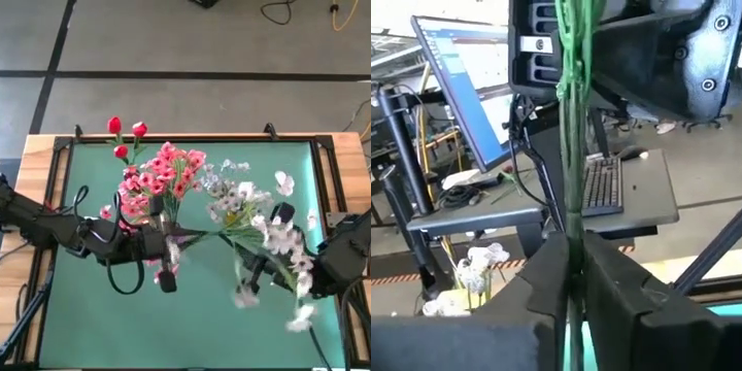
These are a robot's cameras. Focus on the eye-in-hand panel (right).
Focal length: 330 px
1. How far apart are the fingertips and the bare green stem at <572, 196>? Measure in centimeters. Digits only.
2.0
